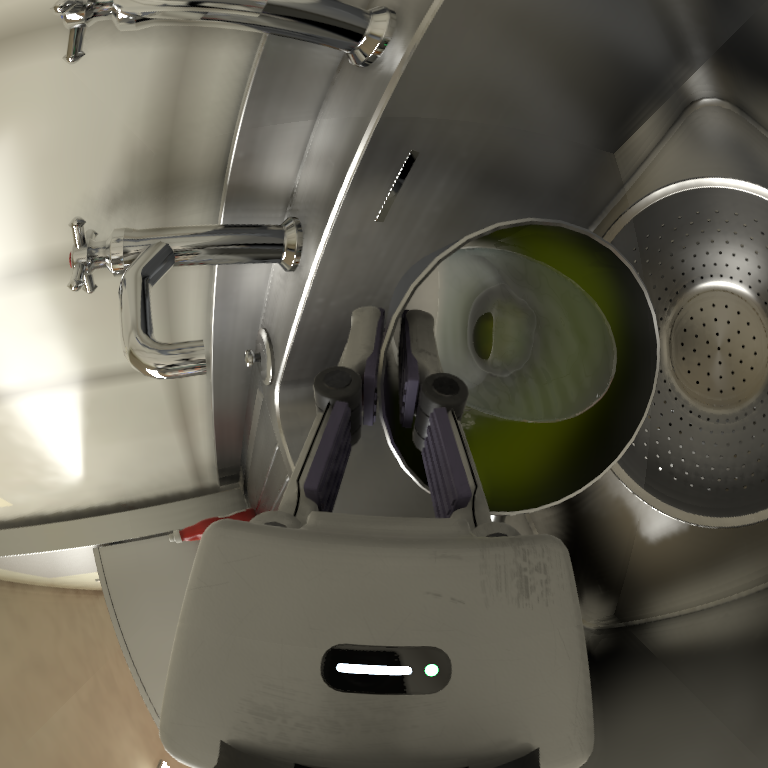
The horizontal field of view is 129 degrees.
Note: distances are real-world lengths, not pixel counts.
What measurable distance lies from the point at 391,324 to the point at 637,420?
0.358 feet

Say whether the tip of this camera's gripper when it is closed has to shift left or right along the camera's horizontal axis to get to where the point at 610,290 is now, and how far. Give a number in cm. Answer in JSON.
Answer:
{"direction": "right", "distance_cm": 9.1}

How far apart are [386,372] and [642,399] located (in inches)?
4.26

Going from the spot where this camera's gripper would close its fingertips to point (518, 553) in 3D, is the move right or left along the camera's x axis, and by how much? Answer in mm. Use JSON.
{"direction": "right", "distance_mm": 21}

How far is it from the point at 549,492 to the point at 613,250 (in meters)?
0.100

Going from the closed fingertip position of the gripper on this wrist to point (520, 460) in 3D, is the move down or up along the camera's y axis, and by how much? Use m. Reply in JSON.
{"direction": "down", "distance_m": 0.051}

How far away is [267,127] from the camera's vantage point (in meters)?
0.194

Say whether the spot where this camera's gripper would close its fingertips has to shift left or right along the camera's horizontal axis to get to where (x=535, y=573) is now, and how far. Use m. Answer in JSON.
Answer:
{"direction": "right", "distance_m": 0.023}

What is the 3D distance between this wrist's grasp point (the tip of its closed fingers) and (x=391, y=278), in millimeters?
164

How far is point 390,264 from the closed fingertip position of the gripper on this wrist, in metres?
0.154

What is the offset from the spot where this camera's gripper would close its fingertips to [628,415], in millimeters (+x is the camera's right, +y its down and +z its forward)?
(102, 26, -16)

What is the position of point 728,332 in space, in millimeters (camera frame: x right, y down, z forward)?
(305, -46, 188)

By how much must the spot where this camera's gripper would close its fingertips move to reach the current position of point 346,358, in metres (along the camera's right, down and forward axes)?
(-0.015, 0.004, -0.023)

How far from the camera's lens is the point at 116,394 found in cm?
38.1

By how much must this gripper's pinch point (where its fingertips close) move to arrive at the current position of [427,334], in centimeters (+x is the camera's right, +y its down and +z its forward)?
(1.3, -0.6, -1.1)

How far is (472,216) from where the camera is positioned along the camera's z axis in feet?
0.805

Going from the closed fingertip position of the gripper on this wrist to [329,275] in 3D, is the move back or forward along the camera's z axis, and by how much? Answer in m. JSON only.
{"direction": "forward", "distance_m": 0.115}

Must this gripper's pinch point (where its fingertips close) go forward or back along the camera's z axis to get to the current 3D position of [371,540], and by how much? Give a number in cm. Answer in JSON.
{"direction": "back", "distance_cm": 8.1}

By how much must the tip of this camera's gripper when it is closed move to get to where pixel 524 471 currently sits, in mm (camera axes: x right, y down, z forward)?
(64, 54, 12)

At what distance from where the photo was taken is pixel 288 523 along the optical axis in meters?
0.067
